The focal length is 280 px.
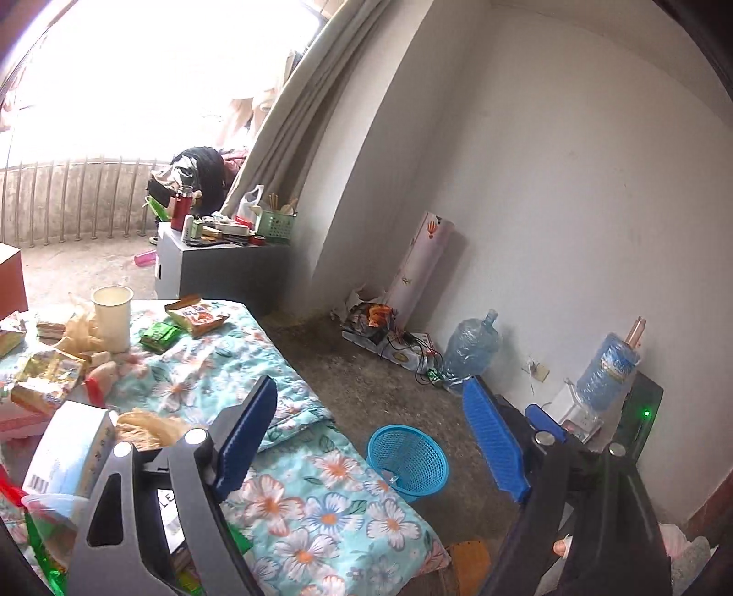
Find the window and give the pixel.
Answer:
[138,69]

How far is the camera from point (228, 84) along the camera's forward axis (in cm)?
137.1

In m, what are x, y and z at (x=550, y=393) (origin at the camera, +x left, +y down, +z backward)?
(-1.103, 0.513, -1.376)

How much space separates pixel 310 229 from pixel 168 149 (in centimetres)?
143.0

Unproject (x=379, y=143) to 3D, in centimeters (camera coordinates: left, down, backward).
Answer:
(-6.1, -80.8, -122.0)

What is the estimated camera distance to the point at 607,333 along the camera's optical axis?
1151mm

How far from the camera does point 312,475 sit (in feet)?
0.975

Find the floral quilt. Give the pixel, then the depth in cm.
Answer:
[321, 504], 26.6 cm

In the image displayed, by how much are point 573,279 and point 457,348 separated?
77.9cm

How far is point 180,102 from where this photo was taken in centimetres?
129.6

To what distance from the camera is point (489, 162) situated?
138.3 cm

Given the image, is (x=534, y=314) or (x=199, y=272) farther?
(x=534, y=314)

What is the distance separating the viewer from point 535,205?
1297 mm

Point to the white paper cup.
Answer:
[112, 317]

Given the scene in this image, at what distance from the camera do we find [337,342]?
1.481 metres

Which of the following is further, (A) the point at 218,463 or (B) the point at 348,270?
(B) the point at 348,270

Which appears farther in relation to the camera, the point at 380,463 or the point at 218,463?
the point at 380,463

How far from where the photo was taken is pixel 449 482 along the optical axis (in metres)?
0.890

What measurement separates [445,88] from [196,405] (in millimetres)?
1930

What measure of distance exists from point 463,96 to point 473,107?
0.117 meters
